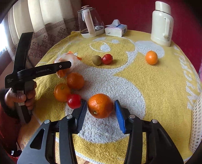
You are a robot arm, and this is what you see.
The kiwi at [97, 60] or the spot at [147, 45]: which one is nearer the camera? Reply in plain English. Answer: The kiwi at [97, 60] is in front.
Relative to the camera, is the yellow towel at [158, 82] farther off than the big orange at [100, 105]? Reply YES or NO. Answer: YES
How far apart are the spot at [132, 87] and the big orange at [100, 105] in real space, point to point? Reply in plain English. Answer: Estimated: 85 mm.
